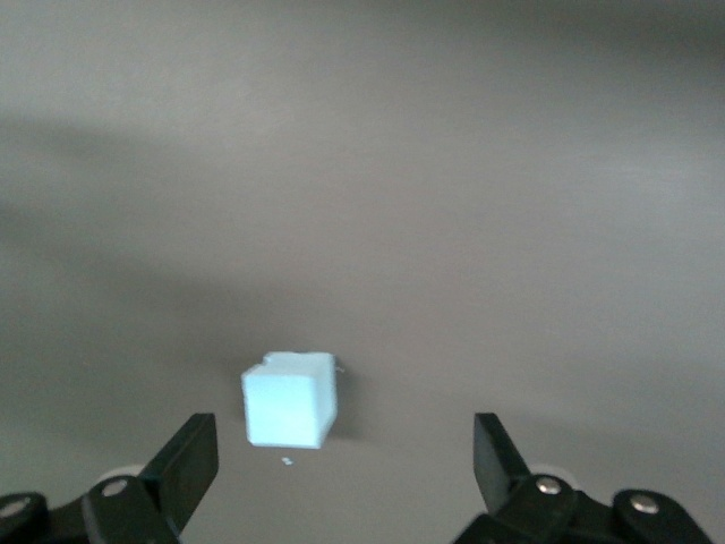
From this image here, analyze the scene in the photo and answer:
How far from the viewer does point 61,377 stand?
44.7cm

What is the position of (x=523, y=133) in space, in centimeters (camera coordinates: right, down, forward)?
(13.0, -11.5, 35.7)

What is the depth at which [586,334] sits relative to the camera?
1.219ft

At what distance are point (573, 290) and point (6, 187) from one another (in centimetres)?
54.2

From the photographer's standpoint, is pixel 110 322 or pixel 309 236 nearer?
pixel 309 236

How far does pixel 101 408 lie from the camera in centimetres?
44.5

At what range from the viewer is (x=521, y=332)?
37.9cm

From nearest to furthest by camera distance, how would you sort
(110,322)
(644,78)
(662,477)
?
(644,78) < (662,477) < (110,322)

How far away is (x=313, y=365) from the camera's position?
37.2cm

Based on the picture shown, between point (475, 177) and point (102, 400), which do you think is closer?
point (475, 177)

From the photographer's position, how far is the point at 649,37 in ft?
1.10

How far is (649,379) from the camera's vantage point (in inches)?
14.53

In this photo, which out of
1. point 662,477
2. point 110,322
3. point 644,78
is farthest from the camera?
point 110,322

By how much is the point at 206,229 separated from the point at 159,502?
0.32 meters

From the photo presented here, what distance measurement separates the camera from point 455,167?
0.37 metres

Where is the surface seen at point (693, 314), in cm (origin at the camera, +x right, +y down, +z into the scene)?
(27.1, 3.4, 35.8)

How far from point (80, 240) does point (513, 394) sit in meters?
0.43

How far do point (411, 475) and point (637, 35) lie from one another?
1.366 ft

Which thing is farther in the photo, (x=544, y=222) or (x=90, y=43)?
(x=90, y=43)

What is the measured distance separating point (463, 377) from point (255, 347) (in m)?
0.19

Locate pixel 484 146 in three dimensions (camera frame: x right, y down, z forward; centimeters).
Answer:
(9.9, -10.5, 36.3)

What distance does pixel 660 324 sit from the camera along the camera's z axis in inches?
14.26

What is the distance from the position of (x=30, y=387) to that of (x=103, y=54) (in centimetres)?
34.2
